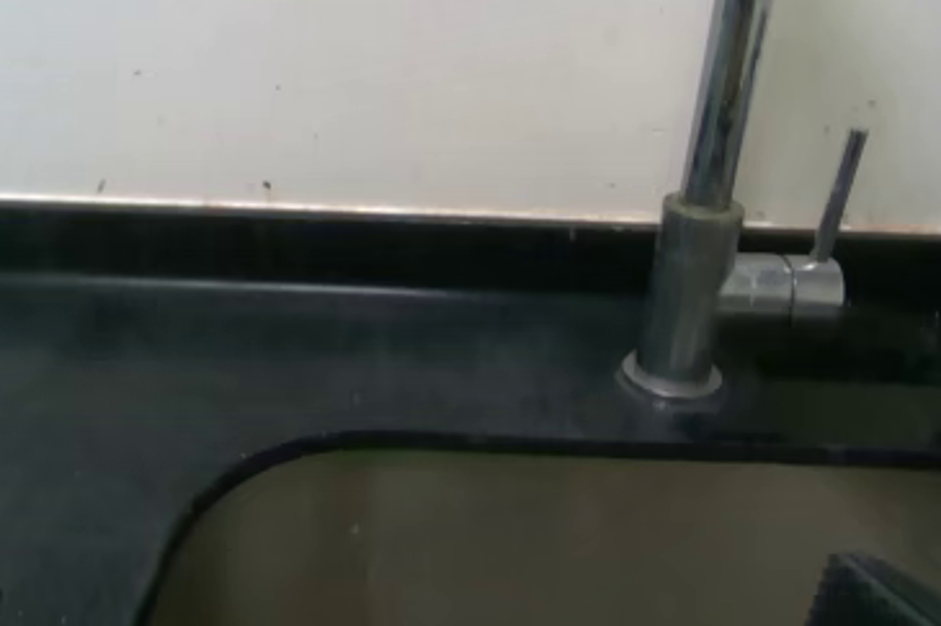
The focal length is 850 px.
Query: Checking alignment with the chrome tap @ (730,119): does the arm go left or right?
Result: right
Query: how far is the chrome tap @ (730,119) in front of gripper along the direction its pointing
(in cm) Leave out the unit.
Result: 29
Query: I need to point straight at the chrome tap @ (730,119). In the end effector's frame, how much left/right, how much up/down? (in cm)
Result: right by 14, down by 4
